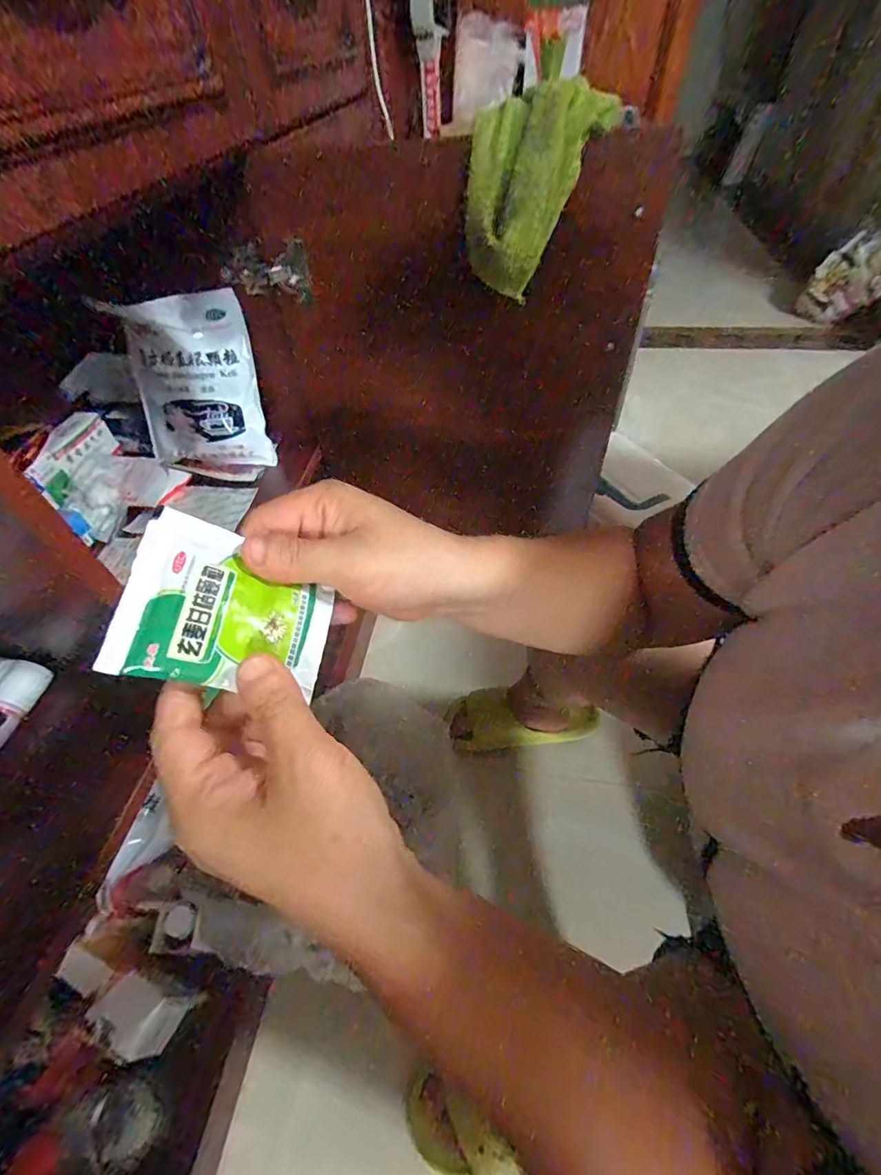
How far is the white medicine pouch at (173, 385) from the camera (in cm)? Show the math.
Edge pixels: (205, 291), (250, 481)
Physical size: about 25.7 cm
Apparent size = sqrt((250 - 205)^2 + (481 - 291)^2) = 195 px
Focal length: about 470 px
Distance from the camera = focal length * physical size / apparent size = 470 * 25.7 / 195 = 61.9 cm
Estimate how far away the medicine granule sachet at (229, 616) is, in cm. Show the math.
Edge pixels: (124, 585), (322, 659)
Physical size: about 9.1 cm
Apparent size = sqrt((322 - 124)^2 + (659 - 585)^2) = 211 px
Distance from the camera = focal length * physical size / apparent size = 470 * 9.1 / 211 = 20.3 cm
